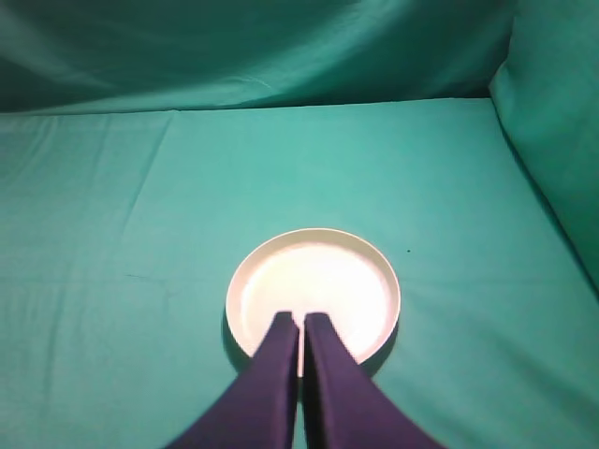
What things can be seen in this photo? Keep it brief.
A plate, green cloth, dark gripper fingers

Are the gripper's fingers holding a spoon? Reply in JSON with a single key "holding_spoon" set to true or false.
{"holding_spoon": false}

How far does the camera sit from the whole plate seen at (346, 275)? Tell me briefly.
Around 52.9 cm.

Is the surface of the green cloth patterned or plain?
The green cloth is plain, with a few faint creases.

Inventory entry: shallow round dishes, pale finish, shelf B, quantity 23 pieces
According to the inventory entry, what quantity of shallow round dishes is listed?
The entry lists 23 pieces.

